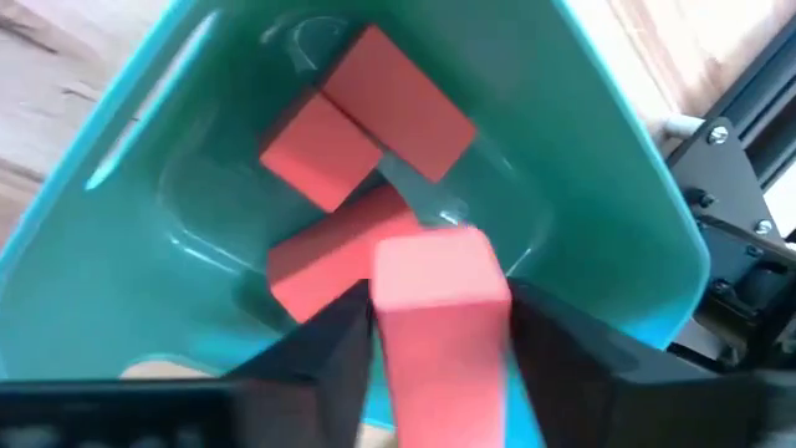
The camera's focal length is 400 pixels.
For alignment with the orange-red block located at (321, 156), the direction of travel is left.
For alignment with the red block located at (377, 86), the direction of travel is left.
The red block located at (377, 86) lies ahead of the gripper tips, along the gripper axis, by 4.8 centimetres.
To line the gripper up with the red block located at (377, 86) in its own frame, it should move 2.0 centimetres left and 5.2 centimetres up.
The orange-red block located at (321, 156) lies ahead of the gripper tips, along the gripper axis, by 3.8 centimetres.
